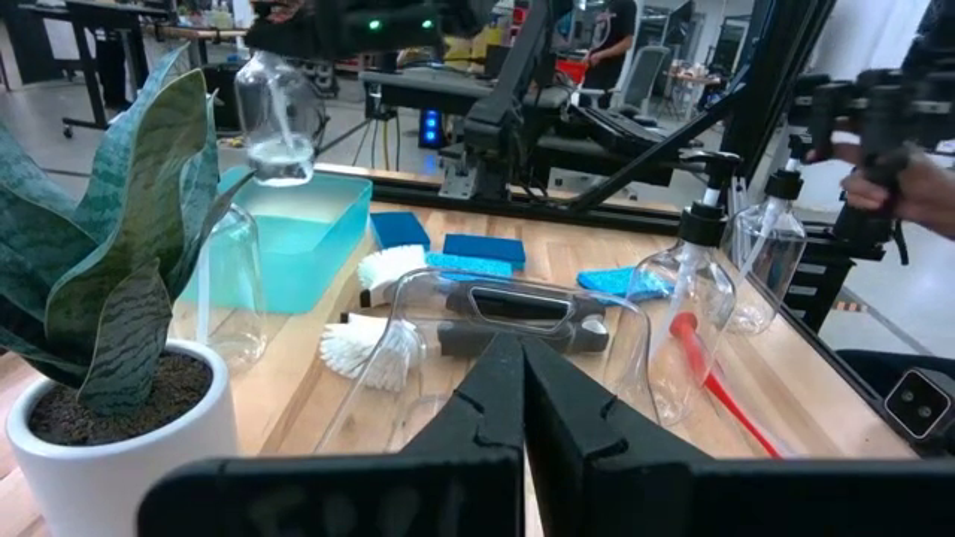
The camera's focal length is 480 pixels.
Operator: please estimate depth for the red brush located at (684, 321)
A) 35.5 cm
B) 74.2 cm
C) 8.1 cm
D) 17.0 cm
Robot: A
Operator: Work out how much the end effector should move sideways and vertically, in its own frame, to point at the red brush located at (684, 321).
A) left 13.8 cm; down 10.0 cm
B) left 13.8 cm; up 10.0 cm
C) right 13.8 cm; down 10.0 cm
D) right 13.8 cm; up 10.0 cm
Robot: C
